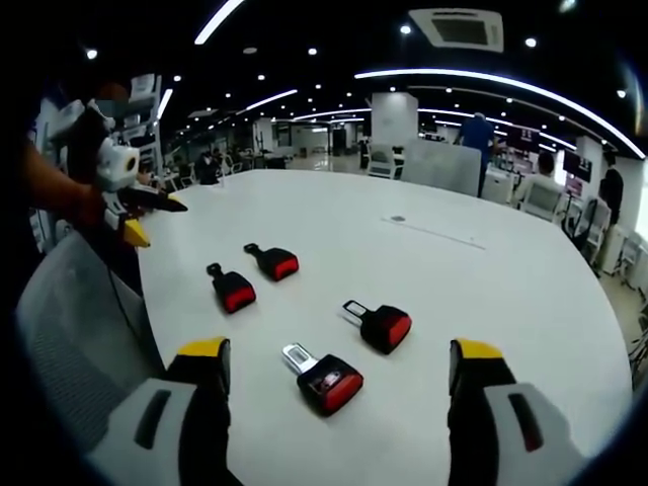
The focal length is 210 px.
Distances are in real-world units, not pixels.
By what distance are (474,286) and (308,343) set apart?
0.287 m

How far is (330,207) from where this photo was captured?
685 millimetres

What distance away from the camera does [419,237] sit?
0.476m

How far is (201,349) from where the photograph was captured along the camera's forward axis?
83 mm

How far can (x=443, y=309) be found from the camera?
0.267m

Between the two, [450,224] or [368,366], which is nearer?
[368,366]

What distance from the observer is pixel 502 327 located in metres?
0.217

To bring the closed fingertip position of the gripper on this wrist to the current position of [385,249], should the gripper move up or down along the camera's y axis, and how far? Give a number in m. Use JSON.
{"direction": "up", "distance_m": 0.060}

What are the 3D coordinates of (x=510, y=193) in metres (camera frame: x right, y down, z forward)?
(2.581, -0.786, 2.189)

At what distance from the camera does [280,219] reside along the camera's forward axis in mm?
597

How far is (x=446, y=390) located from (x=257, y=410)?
0.188 metres

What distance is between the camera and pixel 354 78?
4.046 metres

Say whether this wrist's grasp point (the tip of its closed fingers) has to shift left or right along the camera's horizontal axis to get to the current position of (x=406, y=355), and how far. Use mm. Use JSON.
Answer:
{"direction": "right", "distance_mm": 81}

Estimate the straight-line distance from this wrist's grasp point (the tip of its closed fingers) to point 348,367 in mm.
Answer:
71

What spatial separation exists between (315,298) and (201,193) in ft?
3.587

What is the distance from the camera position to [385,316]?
0.229 metres

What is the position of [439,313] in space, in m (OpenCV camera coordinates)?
(0.152, 0.090, 0.261)

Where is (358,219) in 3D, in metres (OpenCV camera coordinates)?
(0.076, -0.080, 0.579)

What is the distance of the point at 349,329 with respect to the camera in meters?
0.250

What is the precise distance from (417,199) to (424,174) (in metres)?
0.405

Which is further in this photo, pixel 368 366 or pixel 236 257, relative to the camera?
pixel 236 257

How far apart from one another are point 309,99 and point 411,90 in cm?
303.2

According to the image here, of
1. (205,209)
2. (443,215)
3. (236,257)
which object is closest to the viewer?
(236,257)

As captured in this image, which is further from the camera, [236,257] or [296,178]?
[296,178]

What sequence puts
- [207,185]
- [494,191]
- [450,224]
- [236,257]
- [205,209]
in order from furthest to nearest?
1. [494,191]
2. [207,185]
3. [205,209]
4. [450,224]
5. [236,257]

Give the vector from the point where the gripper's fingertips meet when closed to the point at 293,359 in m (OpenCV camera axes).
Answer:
(-0.044, 0.056, 0.076)

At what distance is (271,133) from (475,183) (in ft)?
21.248
